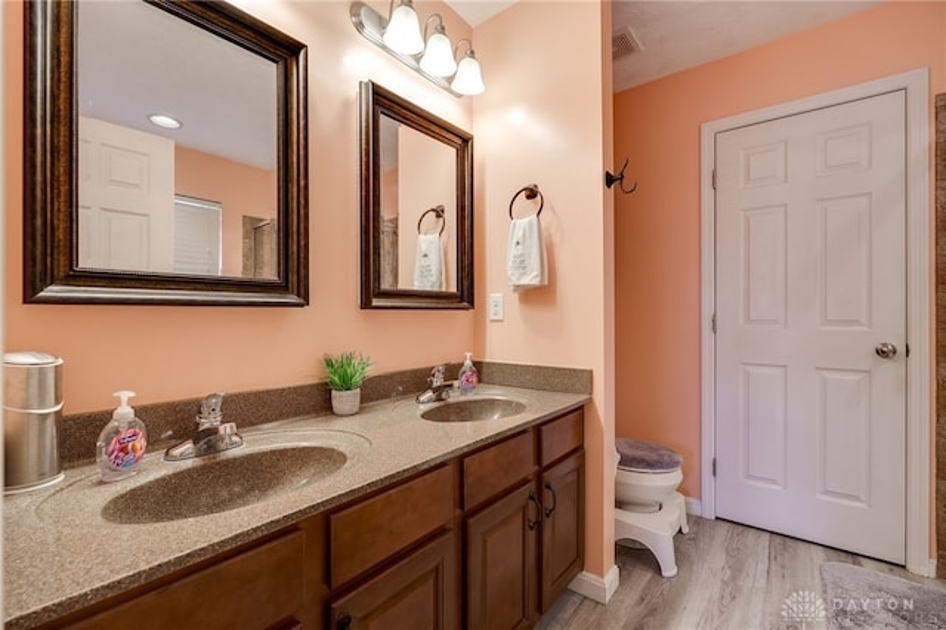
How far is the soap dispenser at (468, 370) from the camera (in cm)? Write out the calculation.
Edge pixels: (468, 352), (468, 393)
Physical size ≈ 16.6 cm
Size in the image = 393 - 352 = 41 px
Focal length ≈ 450 px
Depth = focal length × physical size / size in the image = 450 × 16.6 / 41 = 182.2 cm
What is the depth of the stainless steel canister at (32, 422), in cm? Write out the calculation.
Edge pixels: (32, 351), (32, 489)
Physical size ≈ 26.9 cm
Size in the image = 489 - 351 = 138 px
Depth = focal length × physical size / size in the image = 450 × 26.9 / 138 = 87.7 cm
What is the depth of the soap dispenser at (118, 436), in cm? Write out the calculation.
Edge pixels: (121, 390), (121, 479)
Physical size ≈ 18.7 cm
Size in the image = 479 - 390 = 89 px
Depth = focal length × physical size / size in the image = 450 × 18.7 / 89 = 94.6 cm
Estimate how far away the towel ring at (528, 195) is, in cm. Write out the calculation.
Edge pixels: (509, 203), (544, 203)
Physical size ≈ 15.1 cm
Size in the image = 544 - 509 = 35 px
Depth = focal length × physical size / size in the image = 450 × 15.1 / 35 = 194.1 cm
